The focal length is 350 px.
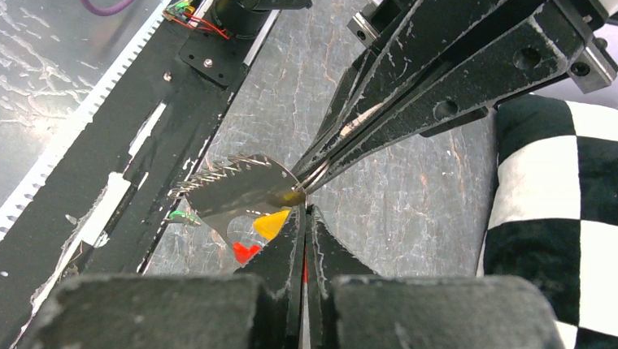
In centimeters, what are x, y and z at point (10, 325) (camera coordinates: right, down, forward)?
(-24.8, 12.6, 29.1)

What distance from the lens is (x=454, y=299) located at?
0.106 ft

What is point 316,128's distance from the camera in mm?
503

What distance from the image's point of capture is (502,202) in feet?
2.019

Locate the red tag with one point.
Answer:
(245, 252)

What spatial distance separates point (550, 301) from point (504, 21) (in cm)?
50.3

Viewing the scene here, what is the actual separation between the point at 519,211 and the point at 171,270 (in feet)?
1.740

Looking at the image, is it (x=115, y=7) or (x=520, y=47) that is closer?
(x=520, y=47)

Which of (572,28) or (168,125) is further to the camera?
(168,125)

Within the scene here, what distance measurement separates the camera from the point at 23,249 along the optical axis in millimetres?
305

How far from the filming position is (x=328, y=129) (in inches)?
7.10

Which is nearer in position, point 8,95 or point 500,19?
point 500,19

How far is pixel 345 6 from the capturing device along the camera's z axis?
1.958 feet

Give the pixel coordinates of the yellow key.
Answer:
(272, 222)

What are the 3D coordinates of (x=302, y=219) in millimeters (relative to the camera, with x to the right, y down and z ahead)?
(-2, 16, 124)

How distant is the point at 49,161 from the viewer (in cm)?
33.0

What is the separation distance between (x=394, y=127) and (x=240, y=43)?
373mm

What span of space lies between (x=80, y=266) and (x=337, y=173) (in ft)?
0.954

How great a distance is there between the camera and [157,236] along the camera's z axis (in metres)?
0.365
